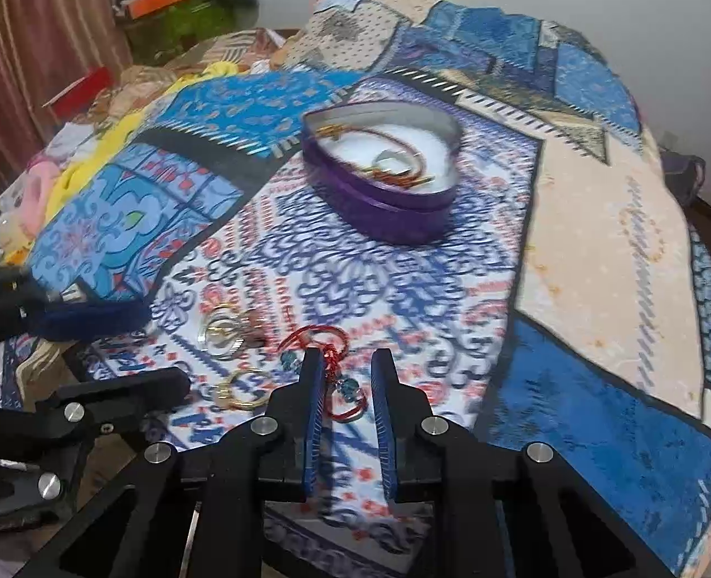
- Need to know how much deeper the point at x=341, y=392 is than the point at x=410, y=388.
- 2.9 cm behind.
- What distance is the point at x=226, y=319 from the camera at?
- About 15.1 cm.
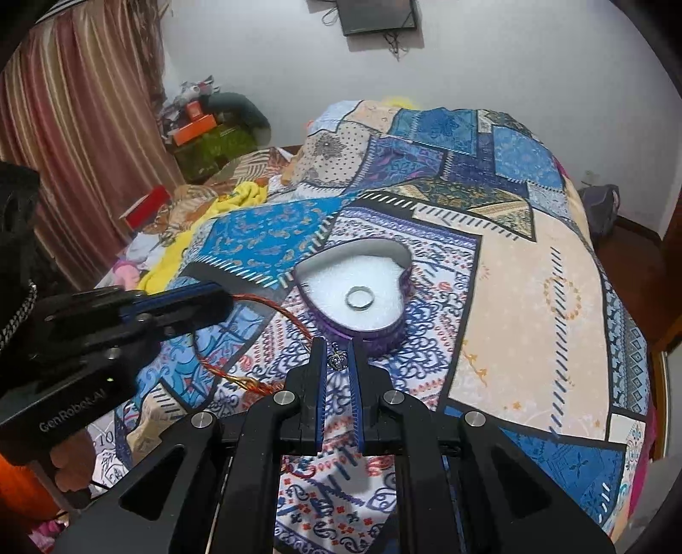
- Need to know how much deeper the point at x=208, y=379 is than the point at x=233, y=431.
- 13.6 cm behind.
- What distance is the point at x=208, y=236 from the camera at?
- About 39.6 cm.
